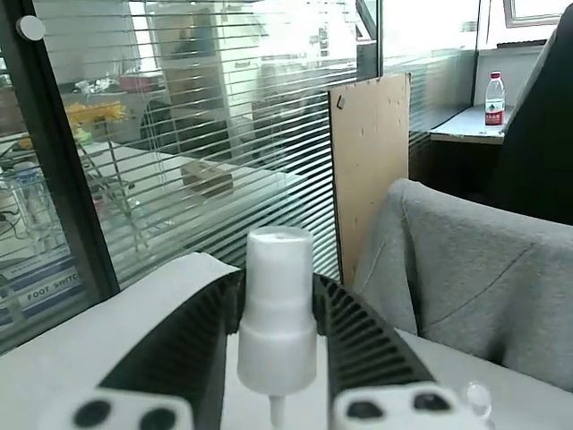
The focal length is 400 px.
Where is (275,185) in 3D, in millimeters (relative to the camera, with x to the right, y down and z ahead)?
(-49, -77, 1052)

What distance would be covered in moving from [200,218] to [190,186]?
0.08 m

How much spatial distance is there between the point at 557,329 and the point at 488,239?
110 mm

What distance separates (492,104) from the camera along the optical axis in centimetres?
159.1

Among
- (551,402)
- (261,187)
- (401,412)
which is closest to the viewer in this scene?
(401,412)

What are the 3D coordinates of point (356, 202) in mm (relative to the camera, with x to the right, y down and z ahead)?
(180, -36, 1155)

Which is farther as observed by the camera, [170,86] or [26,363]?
[170,86]

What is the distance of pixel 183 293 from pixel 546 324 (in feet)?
1.73

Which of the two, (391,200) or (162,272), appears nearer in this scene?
(391,200)

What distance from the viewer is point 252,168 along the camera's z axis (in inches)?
38.62

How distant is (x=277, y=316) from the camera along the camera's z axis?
0.12 meters

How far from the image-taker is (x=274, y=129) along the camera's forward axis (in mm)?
1005

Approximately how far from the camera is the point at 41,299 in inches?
26.54

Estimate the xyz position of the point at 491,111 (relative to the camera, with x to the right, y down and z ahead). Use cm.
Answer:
(78.3, -41.1, 160.4)

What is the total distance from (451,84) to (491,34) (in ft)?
1.51

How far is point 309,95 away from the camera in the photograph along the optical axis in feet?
3.51

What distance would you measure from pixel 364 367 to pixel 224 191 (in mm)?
866

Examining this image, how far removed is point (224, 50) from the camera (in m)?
0.84

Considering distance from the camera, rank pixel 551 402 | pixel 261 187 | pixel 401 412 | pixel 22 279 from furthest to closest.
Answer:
pixel 261 187
pixel 22 279
pixel 551 402
pixel 401 412

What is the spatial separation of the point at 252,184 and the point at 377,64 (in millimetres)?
603

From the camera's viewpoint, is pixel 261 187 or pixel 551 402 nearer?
pixel 551 402

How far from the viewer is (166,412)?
72mm

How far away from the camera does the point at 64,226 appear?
67.4 centimetres
